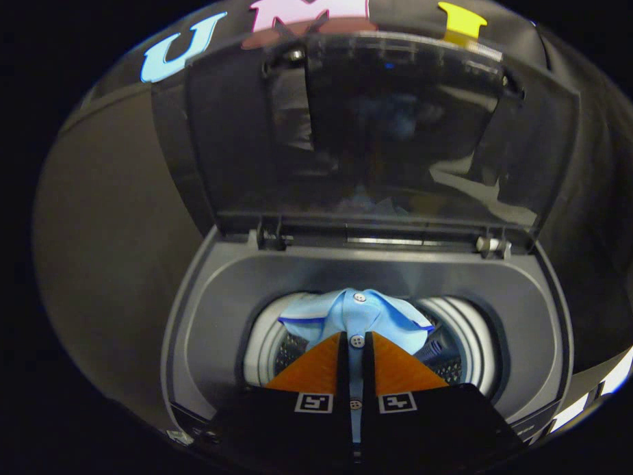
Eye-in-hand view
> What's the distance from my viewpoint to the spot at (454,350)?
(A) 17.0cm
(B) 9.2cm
(A)
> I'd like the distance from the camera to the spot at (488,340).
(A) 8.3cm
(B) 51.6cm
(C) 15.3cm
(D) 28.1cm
(C)
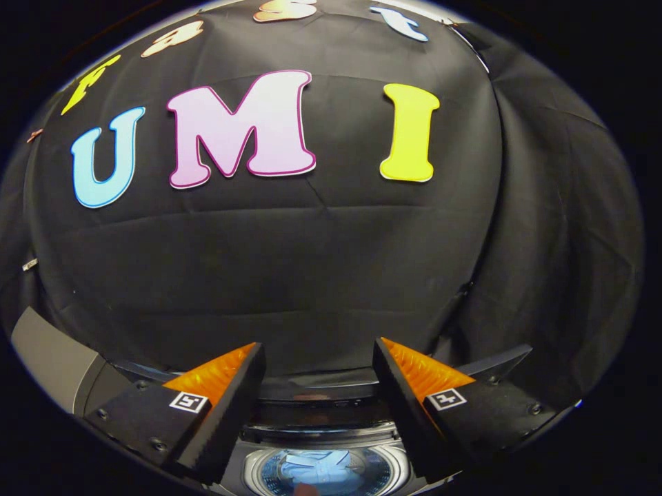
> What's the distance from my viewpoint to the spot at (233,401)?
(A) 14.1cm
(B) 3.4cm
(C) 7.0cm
(C)
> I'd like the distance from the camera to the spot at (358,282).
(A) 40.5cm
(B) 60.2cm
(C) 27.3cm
(B)
